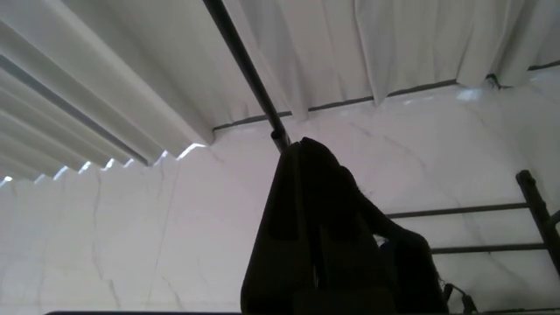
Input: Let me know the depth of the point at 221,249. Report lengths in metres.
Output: 1.29 m.
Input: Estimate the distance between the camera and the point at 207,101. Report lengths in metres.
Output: 1.52 m.
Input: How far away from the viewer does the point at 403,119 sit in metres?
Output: 1.35 m.
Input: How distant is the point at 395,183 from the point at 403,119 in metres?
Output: 0.34 m.
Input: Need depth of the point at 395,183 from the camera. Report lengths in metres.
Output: 1.21 m.
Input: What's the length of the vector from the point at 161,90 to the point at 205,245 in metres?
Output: 0.74 m.
